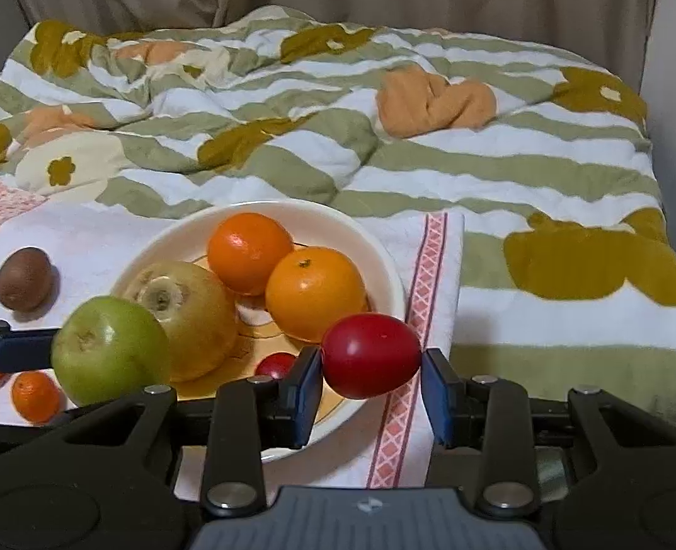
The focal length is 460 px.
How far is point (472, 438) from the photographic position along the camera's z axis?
9.8 cm

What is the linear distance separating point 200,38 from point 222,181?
0.70 m

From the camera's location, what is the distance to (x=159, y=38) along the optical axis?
1.23m

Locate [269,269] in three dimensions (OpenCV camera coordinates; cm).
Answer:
(-4.3, -0.4, 29.5)

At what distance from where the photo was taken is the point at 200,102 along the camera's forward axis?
2.881 ft

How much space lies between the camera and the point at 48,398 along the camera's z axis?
0.26 m

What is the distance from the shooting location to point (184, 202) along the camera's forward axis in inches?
25.77

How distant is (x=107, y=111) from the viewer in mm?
927

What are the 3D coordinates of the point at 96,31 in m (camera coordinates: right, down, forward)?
(-0.875, -0.841, 1.351)

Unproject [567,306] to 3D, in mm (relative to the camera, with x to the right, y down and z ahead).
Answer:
(215, 32, 406)

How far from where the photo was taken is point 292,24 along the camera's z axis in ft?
3.69

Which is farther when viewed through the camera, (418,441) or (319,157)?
(319,157)

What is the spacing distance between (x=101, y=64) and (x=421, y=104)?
31.54 inches

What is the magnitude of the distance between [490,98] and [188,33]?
0.97 m

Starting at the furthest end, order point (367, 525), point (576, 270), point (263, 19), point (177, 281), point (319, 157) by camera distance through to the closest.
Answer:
point (263, 19) > point (319, 157) > point (576, 270) > point (177, 281) > point (367, 525)

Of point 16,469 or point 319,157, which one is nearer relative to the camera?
point 16,469

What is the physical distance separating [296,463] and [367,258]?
0.445 feet

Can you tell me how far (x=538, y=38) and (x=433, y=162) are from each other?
30.26 inches

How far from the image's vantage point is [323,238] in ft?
1.09

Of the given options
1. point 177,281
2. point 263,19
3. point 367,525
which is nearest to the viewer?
point 367,525

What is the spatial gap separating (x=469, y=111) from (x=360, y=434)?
2.236 feet

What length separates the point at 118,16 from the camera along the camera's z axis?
1.28 m

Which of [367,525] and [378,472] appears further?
[378,472]
